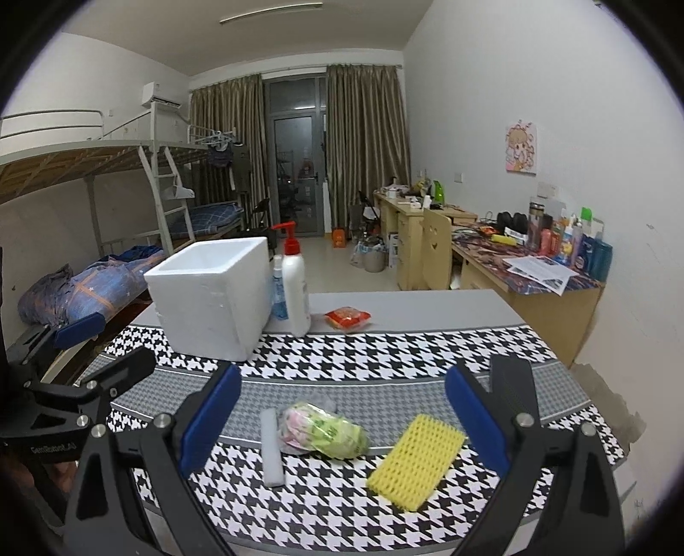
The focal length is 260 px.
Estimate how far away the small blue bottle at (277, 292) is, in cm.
52.0
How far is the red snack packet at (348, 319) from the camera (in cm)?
50.7
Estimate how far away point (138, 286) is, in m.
1.341
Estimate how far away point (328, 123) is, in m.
3.192
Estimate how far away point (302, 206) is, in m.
3.869
